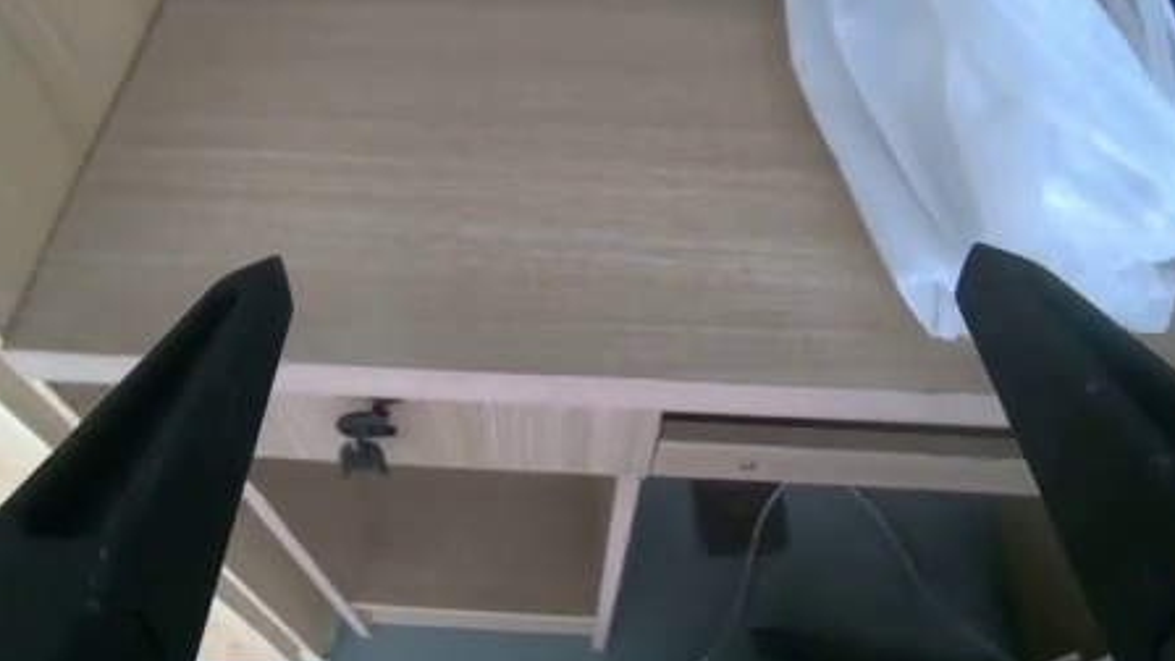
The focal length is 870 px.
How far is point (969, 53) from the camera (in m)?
0.344
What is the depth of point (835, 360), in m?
0.385
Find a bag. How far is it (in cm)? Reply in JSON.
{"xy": [990, 93], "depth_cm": 33.7}
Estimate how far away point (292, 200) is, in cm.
43.6
